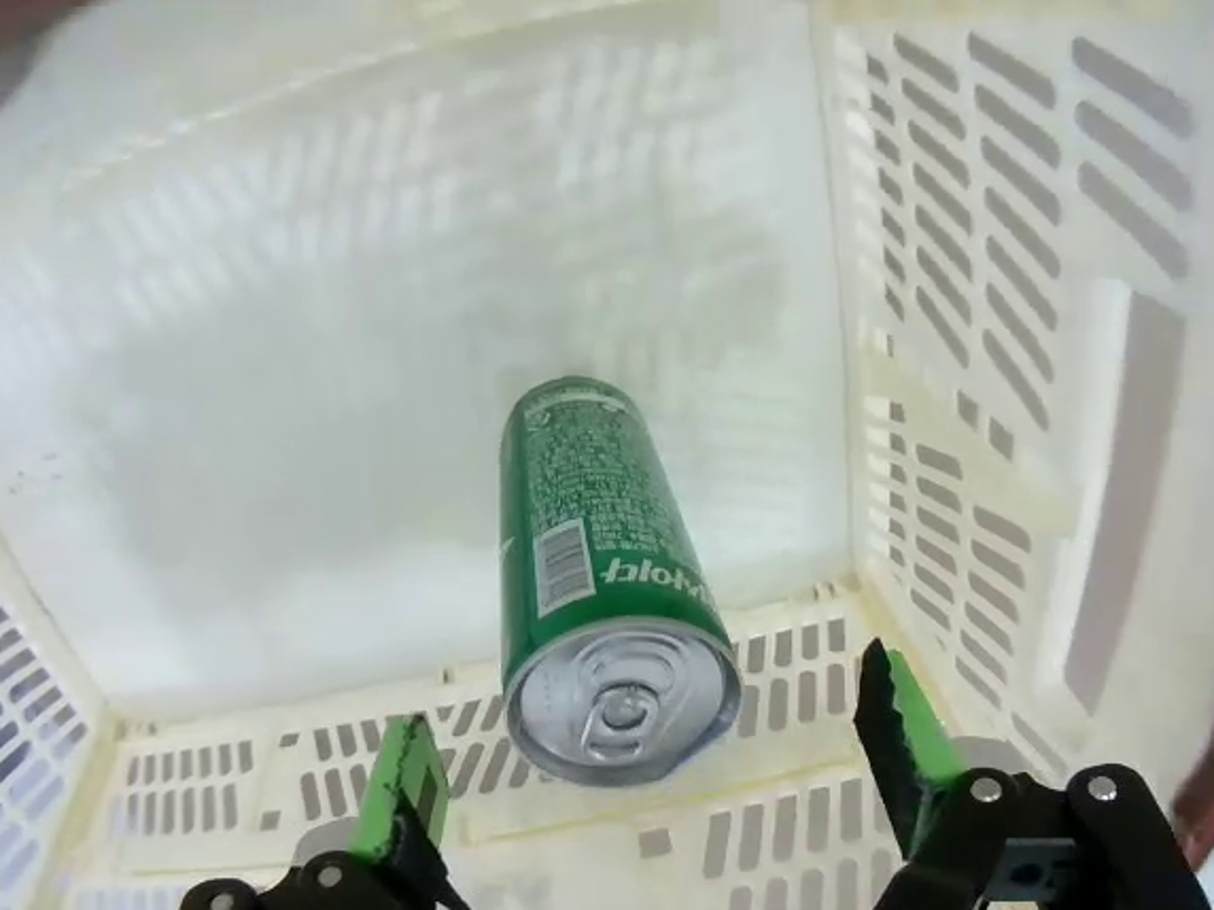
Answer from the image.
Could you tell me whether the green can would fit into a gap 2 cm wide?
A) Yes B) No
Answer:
B)
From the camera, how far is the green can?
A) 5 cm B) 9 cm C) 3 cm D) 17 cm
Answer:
D)
